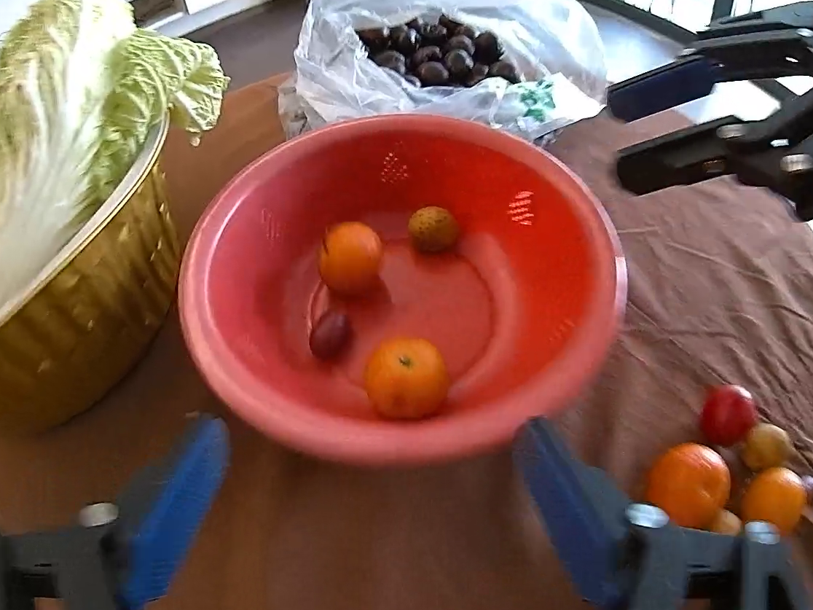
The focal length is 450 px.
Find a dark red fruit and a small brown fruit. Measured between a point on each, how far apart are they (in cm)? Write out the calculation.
Dark red fruit: at (331, 334), depth: about 21.5 cm
Small brown fruit: at (433, 229), depth: about 24.3 cm
Gap in the image plane: about 7.7 cm
Depth gap = 24.3 - 21.5 = 2.8 cm
Total distance = sqrt(gap in the image plane^2 + depth gap^2) = sqrt(7.7^2 + 2.8^2) = 8.2 cm
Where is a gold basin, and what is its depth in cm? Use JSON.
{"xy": [42, 318], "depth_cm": 15.6}
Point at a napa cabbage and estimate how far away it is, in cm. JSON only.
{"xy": [42, 129], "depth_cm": 15.9}
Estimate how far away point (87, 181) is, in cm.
18.1
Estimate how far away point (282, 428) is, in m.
0.143
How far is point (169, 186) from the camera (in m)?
0.325
